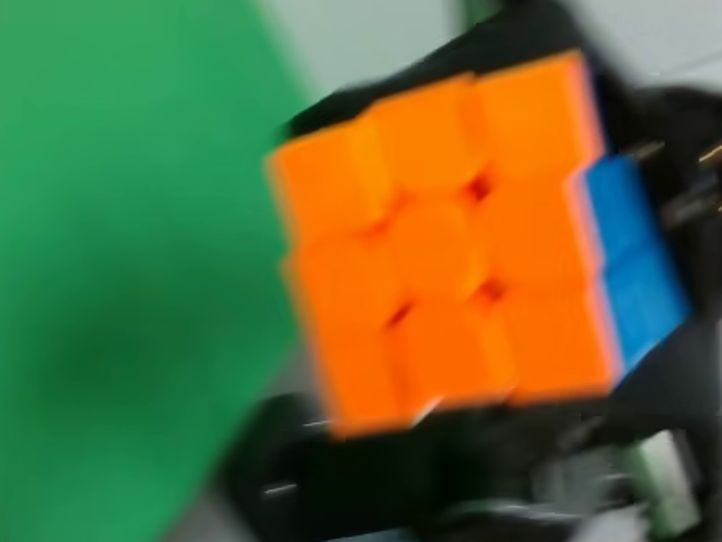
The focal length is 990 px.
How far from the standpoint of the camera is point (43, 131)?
54.6 centimetres

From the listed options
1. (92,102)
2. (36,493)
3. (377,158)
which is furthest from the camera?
(92,102)

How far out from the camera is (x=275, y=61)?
747 mm

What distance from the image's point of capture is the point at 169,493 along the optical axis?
56.5 centimetres

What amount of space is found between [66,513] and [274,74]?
0.372 m

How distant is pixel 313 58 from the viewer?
736 millimetres

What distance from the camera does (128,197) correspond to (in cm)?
59.2

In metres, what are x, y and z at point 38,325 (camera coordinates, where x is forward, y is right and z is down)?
(0.510, -0.167, 0.028)

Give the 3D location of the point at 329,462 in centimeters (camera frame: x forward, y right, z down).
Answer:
(60.3, -1.9, 11.7)

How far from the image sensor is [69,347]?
52.5cm

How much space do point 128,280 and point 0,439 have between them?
13.4 centimetres

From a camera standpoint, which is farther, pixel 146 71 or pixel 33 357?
pixel 146 71

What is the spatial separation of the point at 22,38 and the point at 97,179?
0.086 meters

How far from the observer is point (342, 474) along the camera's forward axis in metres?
0.594

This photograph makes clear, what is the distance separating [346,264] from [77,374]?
381mm

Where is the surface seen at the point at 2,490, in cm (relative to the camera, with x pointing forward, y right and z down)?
(46.6, -17.0, 10.4)

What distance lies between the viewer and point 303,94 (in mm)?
782

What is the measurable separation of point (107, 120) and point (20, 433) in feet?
0.661

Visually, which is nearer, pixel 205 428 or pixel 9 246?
pixel 9 246

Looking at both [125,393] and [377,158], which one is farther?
[125,393]

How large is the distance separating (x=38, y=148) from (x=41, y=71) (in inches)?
1.85

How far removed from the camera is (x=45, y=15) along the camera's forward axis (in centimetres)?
56.7

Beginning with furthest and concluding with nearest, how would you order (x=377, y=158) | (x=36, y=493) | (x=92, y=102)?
(x=92, y=102) → (x=36, y=493) → (x=377, y=158)
